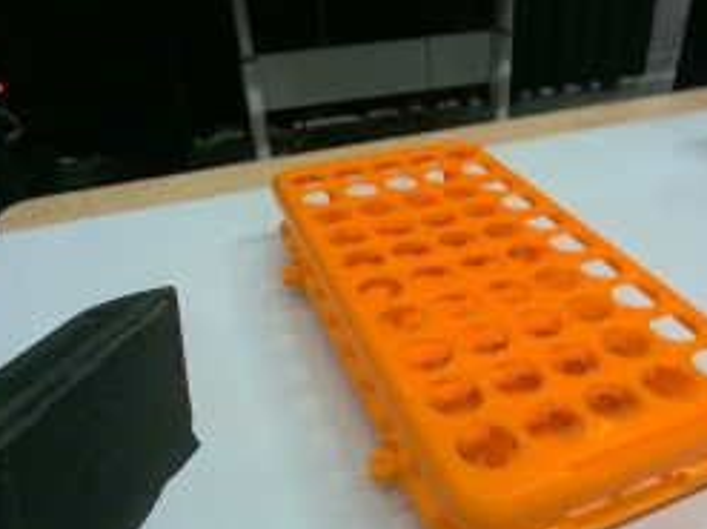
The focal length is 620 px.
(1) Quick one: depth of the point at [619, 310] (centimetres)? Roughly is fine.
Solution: 23cm, roughly.
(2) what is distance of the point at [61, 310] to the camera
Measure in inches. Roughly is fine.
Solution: The point at [61, 310] sits about 13in away.
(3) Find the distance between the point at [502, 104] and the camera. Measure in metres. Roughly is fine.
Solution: Somewhere near 1.90m.
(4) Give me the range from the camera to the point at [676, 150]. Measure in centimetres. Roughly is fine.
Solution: I'd estimate 47cm.
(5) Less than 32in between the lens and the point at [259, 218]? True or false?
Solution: True.
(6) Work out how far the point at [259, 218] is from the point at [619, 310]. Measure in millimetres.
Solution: Around 251mm.
